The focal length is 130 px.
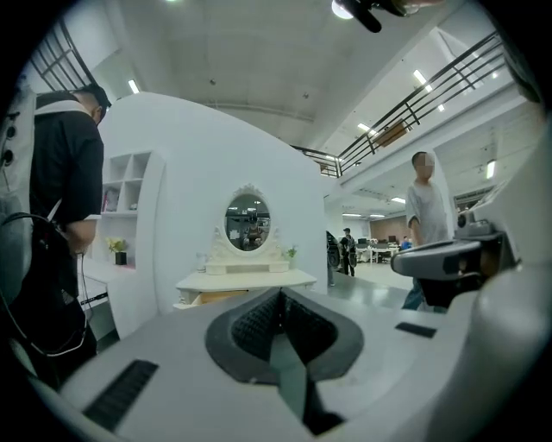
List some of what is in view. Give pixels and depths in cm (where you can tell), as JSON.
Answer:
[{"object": "table", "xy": [246, 280], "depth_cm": 86.3}, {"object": "open drawer", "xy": [216, 299]}]

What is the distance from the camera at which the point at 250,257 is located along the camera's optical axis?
118.1cm

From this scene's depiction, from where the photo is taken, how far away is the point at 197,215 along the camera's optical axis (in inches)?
45.28

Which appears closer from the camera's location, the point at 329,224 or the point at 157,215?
the point at 157,215

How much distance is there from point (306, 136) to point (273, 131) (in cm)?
160.5

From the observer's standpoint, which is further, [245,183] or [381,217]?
[381,217]

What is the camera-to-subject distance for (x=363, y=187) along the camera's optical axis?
136.14 inches

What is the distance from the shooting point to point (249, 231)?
126.4cm

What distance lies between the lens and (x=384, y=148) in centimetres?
217.8

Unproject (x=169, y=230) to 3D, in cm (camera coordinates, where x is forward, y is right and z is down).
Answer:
(105.8, -106.9, 8.6)

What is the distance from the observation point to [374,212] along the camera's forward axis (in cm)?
591.5

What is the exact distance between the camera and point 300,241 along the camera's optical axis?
1358 mm

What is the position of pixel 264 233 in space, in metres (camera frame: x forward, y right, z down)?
(1.299, -0.138, 0.123)

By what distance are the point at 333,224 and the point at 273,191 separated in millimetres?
4033

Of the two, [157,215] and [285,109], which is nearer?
[157,215]

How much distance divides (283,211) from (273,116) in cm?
530.8

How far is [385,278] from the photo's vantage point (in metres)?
2.798

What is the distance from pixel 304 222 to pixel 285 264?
0.525 metres
